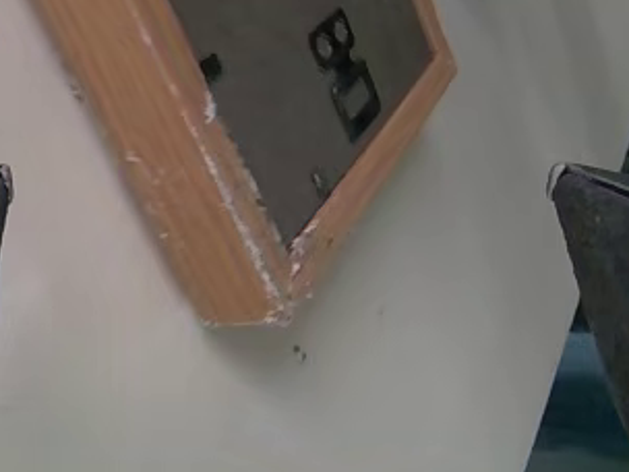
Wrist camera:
Can you tell how far point (172,305) is from the camera? ~0.165m.
Point (77,352): how much farther than point (621,272)? ~0.048m.
What is the distance between the camera and point (603,346)? ~0.097m.
What's the camera depth reading for point (54,54)? ~0.149m.
How far from the camera would you say point (462,220) is? ~0.281m.
Estimate depth: point (137,179). ~0.161m.
Q: distance between point (172,305) and point (621,272)? ~0.094m.
How far from point (603,346) is point (137,179)? ~0.096m.
